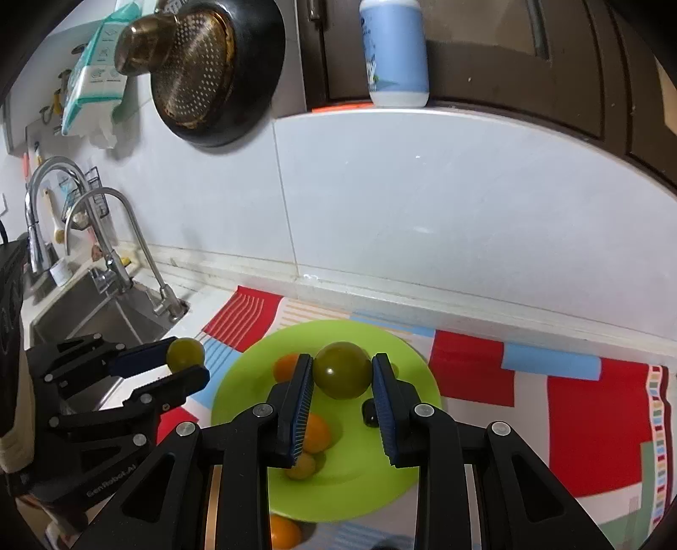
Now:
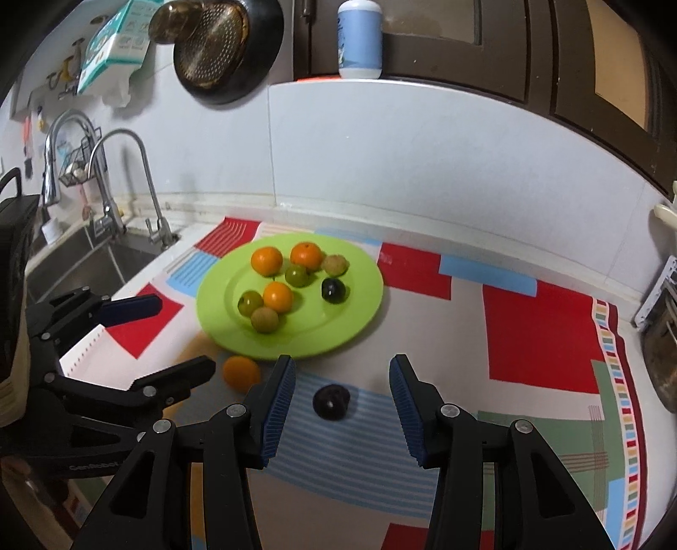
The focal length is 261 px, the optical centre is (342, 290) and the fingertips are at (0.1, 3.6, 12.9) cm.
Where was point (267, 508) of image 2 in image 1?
out of view
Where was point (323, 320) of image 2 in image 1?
[366, 463]
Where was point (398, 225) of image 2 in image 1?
[455, 309]
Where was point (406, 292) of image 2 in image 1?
[464, 402]
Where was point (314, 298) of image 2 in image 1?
[353, 425]
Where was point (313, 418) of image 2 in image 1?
out of view
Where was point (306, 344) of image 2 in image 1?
[347, 498]
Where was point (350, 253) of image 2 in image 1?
[396, 349]
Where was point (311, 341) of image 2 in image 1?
[354, 496]
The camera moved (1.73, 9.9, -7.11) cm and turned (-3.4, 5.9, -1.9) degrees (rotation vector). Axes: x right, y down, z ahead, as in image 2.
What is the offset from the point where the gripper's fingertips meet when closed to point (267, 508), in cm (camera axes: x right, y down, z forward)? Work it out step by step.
Same point in image 1: out of view, so can't triangulate
Estimated depth ≈ 13.0 cm
Right of the camera ≈ -5.3 cm
Down from the camera ≈ 15.3 cm
From the fingertips = (right, down, depth) - fingertips = (-5.3, 15.3, 13.0) - (0.1, 3.6, 12.9) = (-5.4, 11.7, 0.1) cm
Between the fingers? no
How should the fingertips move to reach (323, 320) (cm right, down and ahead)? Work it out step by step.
Same point in image 1: (366, 463)
Lens distortion: too large to triangulate
Estimated depth ≈ 26.4 cm
Right of the camera = (x - centre x) * depth / focal length = (323 - 342) * 26.4 / 261 = -1.9 cm
Down from the camera = (y - centre y) * depth / focal length = (320 - 290) * 26.4 / 261 = 3.0 cm
From the fingertips = (right, down, depth) - fingertips = (-1.9, 3.0, 26.4) - (0.1, 3.6, 12.9) = (-2.0, -0.6, 13.5) cm
Between the fingers? no
